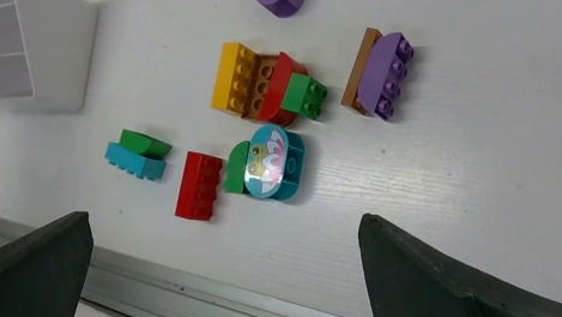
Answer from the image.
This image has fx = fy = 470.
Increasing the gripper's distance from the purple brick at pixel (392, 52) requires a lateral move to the left.
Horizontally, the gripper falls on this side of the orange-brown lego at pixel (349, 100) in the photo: left
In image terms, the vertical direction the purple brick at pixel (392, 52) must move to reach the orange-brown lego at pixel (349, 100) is down.
